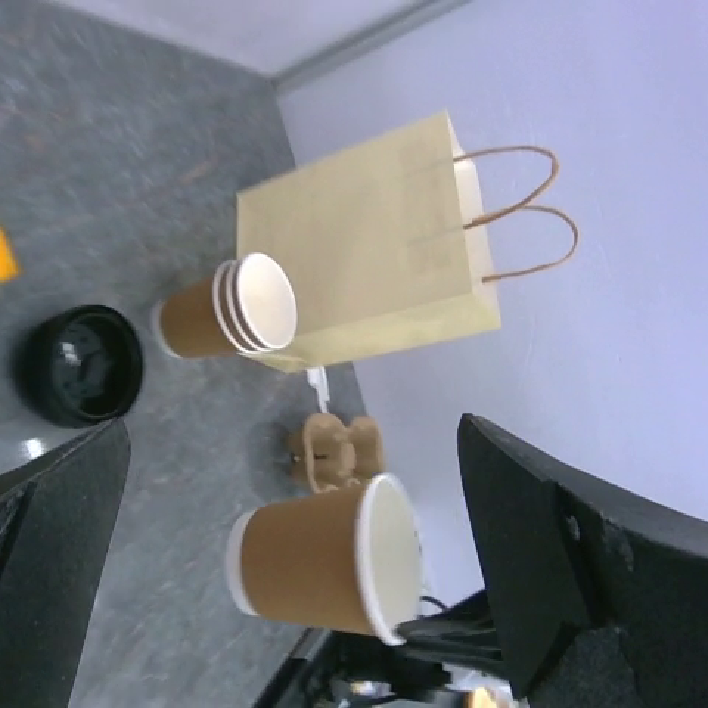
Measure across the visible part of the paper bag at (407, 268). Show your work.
True size ≈ 23.0 cm
Endpoints: (380, 138), (424, 344)
Apparent size = √((424 - 380)² + (344 - 138)²) = 211 px
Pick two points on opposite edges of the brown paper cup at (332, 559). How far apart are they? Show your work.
True size ≈ 11.3 cm
Endpoints: (226, 559), (419, 559)
Apparent size = 419 - 226 = 193 px
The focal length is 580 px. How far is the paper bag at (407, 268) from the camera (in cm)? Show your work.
Depth = focal length × true size / apparent size = 580 × 23.0 / 211 = 63.2 cm
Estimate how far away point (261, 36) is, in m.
0.75
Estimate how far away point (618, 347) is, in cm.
77.2
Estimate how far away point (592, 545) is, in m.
0.08
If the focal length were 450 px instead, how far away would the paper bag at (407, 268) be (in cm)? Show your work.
Depth = focal length × true size / apparent size = 450 × 23.0 / 211 = 49.1 cm
